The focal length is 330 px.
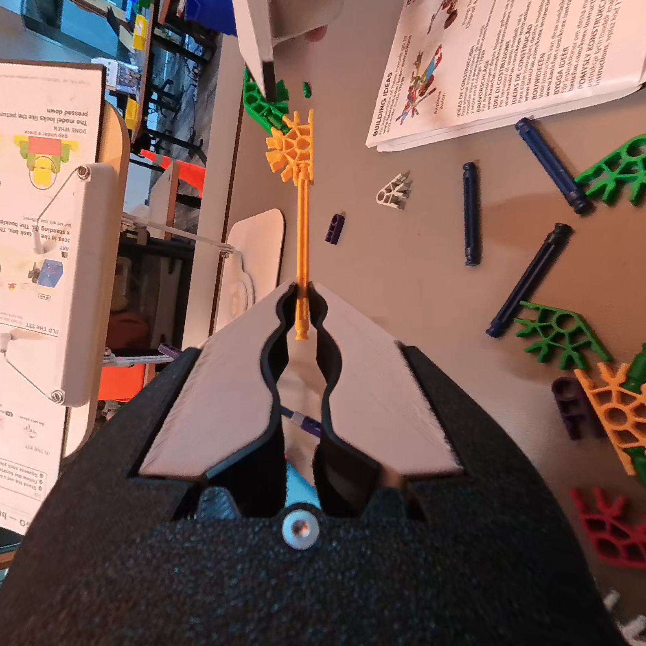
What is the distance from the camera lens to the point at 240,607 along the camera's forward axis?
4.3 centimetres

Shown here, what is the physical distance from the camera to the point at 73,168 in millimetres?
276

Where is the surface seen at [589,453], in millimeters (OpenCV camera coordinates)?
(101, 49, 131)

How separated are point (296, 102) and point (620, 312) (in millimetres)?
348

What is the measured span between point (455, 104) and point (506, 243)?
0.080m

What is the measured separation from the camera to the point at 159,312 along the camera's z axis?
1.372 m

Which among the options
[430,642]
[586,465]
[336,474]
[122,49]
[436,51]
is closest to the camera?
[430,642]

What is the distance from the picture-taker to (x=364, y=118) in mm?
254

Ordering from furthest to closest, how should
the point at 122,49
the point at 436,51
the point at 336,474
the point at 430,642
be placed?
the point at 122,49, the point at 436,51, the point at 336,474, the point at 430,642

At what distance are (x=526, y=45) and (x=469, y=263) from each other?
97 millimetres

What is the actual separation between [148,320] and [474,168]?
4.745 ft

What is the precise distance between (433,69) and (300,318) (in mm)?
166

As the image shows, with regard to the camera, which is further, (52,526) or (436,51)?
(436,51)

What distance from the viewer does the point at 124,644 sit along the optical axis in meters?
0.040

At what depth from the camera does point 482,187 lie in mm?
174

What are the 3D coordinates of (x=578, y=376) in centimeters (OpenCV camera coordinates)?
(9.8, 2.0, 13.2)

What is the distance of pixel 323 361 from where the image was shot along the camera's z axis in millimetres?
107

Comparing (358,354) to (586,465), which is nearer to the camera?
(358,354)

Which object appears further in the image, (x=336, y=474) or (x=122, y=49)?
(x=122, y=49)

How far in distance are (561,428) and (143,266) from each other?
4.805 ft

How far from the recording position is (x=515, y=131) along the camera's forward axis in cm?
16.2

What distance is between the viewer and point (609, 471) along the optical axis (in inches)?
4.99

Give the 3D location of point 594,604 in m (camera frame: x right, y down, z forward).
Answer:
(0.038, 0.040, 0.049)
